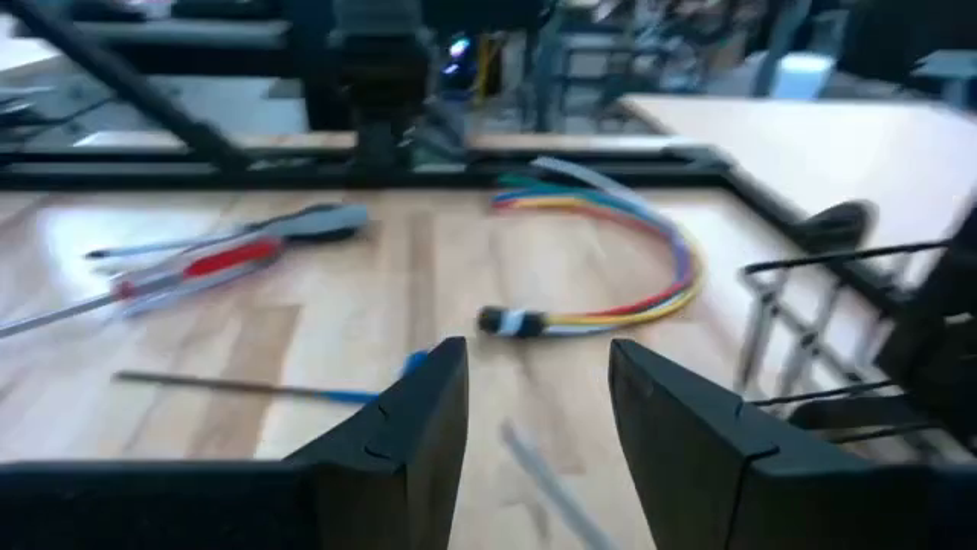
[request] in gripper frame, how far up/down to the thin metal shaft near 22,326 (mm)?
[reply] down: 76 millimeters
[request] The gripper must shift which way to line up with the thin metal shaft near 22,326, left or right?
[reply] left
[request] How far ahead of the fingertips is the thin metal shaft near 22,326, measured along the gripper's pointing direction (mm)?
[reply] 169 millimeters
